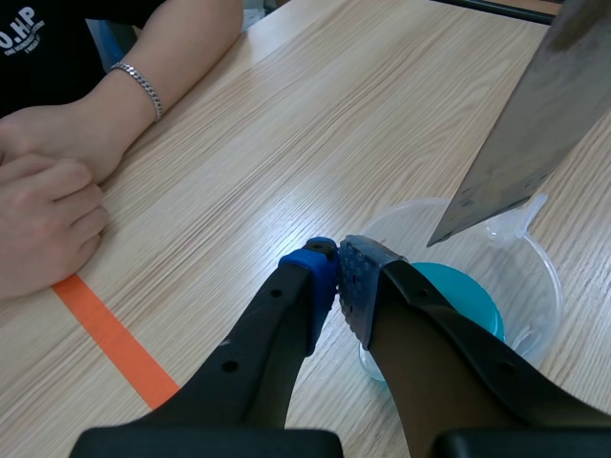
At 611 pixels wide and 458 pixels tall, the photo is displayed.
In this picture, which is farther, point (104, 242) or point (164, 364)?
point (104, 242)

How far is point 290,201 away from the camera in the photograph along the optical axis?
1.037 ft

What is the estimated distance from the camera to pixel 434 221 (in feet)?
0.669

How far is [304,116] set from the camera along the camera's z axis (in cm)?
37.8

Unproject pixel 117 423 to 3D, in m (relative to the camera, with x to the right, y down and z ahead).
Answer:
(-0.117, 0.115, 0.229)

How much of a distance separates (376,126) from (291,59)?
6.22 inches

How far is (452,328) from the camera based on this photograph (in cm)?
7.1

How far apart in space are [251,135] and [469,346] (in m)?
0.337

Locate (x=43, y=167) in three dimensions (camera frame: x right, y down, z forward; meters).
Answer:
(-0.208, -0.054, 0.291)

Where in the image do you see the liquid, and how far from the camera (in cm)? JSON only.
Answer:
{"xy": [473, 297], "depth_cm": 21.9}

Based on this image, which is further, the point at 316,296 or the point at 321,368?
the point at 321,368

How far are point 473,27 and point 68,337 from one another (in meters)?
0.515

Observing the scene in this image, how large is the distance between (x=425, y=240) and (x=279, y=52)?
34.5 centimetres

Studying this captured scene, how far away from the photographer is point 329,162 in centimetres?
33.7

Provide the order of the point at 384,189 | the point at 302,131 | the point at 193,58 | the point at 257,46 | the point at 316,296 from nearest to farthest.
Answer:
1. the point at 316,296
2. the point at 384,189
3. the point at 302,131
4. the point at 193,58
5. the point at 257,46

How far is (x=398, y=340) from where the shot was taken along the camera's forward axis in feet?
0.282

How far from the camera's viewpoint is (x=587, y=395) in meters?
0.209

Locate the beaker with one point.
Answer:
(535, 272)

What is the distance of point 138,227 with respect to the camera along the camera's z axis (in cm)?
32.0
